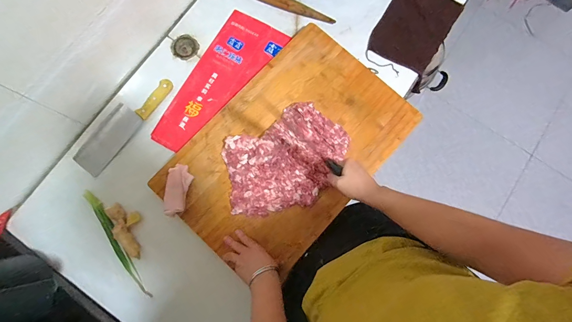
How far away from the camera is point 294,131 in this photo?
0.680 meters

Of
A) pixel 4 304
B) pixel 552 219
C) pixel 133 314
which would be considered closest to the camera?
pixel 4 304

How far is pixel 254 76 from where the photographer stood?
28.33 inches

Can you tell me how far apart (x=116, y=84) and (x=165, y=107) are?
5.73 inches

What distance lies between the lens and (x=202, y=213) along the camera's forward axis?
66.8 centimetres

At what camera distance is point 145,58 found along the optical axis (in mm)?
776

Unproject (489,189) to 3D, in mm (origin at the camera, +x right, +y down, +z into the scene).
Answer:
(1003, 138, 1453)

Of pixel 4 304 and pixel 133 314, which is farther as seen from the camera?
pixel 133 314

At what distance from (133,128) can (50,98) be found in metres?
0.163

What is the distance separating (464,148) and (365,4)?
1027 mm

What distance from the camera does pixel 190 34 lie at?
781 mm

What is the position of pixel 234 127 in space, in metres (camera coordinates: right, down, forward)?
(-0.122, -0.081, 0.702)

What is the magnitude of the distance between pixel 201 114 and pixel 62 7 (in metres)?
0.345

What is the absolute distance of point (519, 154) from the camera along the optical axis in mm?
1465

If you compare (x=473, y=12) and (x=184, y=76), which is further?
(x=473, y=12)

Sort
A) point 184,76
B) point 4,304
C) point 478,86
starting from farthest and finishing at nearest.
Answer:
point 478,86
point 184,76
point 4,304

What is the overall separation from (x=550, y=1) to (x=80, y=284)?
2458mm

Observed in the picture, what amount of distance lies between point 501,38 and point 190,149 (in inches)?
72.50

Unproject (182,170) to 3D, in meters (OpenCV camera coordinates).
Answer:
(-0.233, 0.021, 0.662)

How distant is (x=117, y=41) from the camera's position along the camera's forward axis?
715 millimetres

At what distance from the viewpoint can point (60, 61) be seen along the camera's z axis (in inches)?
24.66

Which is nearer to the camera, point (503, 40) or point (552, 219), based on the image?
point (552, 219)

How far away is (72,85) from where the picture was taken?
0.658 meters
